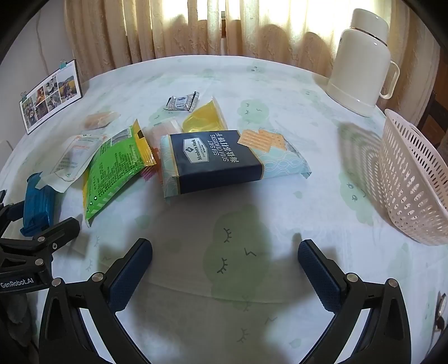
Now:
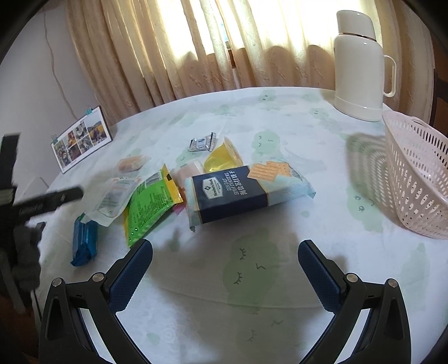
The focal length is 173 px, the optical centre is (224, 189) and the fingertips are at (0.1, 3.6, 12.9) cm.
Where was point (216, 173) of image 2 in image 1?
[199, 133]
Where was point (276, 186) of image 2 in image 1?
[271, 158]
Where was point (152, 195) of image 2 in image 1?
[118, 155]
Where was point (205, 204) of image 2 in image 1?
[187, 169]
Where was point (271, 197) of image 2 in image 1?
[266, 170]
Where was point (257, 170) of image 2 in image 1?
[248, 137]
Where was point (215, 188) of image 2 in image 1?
[198, 151]
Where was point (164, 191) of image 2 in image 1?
[133, 150]
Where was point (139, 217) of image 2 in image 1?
[100, 183]
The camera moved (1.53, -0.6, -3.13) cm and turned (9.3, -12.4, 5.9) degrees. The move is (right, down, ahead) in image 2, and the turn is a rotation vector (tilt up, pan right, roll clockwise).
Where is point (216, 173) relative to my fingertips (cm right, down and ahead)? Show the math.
Same point in image 1: (199, 133)
Lens distortion: small
Corrected for the turn = (199, 133) rotated by (-9.3, 12.4, -5.9) degrees = (233, 164)
Shift in x = 233 - 216 = 17 px
Pixels from centre = 233 - 224 = 9 px
Depth = (focal length * move right - pixels from centre * move ahead) / shift = (173 * 1.53 - 9 * (-3.13)) / 17 = (264.69 - (-28.17)) / 17 = 292.86 / 17 = 17.2 cm
Right of the camera = (x - centre x) * depth / focal length = (216 - 224) * 17.2 / 173 = -0.8 cm
Down from the camera = (y - centre y) * depth / focal length = (173 - 189) * 17.2 / 173 = -1.6 cm
From the fingertips = (right, down, depth) - fingertips = (-0.8, -1.6, 17.2) - (0.1, 3.6, 12.9) = (-0.9, -5.2, 4.3) cm
Would the fingertips close on that exact spot? no
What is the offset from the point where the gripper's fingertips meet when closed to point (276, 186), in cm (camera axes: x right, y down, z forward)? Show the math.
Same point in image 1: (271, 158)
Lens distortion: small
Corrected for the turn = (271, 158) rotated by (-9.3, 12.4, -5.9) degrees = (311, 178)
Shift in x = 311 - 276 = 35 px
Pixels from centre = 311 - 224 = 87 px
Depth = (focal length * move right - pixels from centre * move ahead) / shift = (173 * 1.53 - 87 * (-3.13)) / 35 = (264.69 - (-272.31)) / 35 = 537 / 35 = 15.3 cm
Right of the camera = (x - centre x) * depth / focal length = (276 - 224) * 15.3 / 173 = 4.6 cm
Down from the camera = (y - centre y) * depth / focal length = (186 - 189) * 15.3 / 173 = -0.3 cm
From the fingertips = (right, down, depth) - fingertips = (4.6, -0.3, 15.3) - (0.1, 3.6, 12.9) = (4.5, -3.9, 2.4) cm
Would the fingertips close on that exact spot? no
